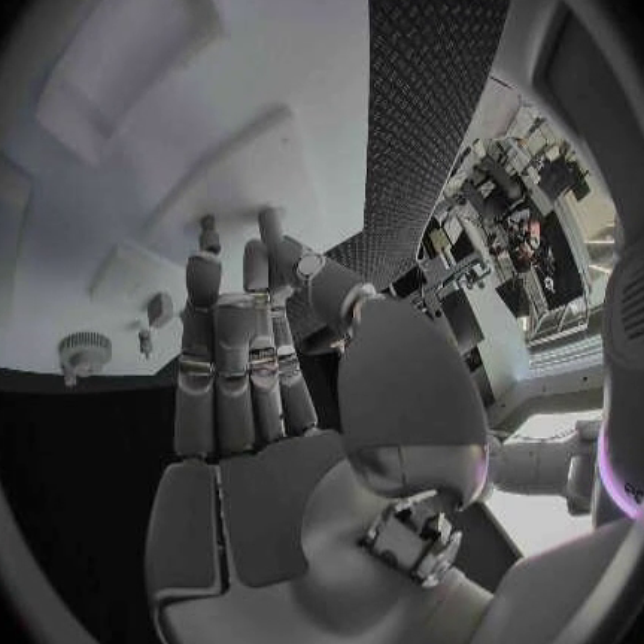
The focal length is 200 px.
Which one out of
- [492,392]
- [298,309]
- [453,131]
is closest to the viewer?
[453,131]

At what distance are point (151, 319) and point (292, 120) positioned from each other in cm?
16.0

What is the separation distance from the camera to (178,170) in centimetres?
7.9

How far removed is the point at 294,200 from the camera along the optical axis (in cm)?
14.4

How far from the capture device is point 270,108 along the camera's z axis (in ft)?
0.26

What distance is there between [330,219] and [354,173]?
1.89 inches

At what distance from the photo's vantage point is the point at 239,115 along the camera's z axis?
7.5 cm

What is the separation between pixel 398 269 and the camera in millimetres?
489

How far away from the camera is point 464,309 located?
111.4 cm

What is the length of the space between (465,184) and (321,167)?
303.7 cm

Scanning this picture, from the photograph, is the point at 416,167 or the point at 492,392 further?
the point at 492,392

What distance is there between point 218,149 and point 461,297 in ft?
4.74

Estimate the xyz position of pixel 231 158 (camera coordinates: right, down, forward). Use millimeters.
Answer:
(-48, -70, 88)

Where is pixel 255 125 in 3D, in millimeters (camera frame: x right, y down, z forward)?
(-35, -83, 83)

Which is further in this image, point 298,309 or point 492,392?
point 492,392

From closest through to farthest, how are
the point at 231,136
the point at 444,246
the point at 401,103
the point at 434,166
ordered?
the point at 231,136 → the point at 401,103 → the point at 434,166 → the point at 444,246

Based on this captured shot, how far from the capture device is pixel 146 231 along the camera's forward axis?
0.306 feet

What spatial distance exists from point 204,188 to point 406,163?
0.605ft

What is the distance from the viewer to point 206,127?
0.231 ft

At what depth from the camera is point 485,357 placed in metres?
3.13

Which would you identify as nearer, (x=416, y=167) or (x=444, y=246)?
(x=416, y=167)

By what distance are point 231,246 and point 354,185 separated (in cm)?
11.4

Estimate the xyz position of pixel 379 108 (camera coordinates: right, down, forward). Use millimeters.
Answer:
(41, -122, 108)
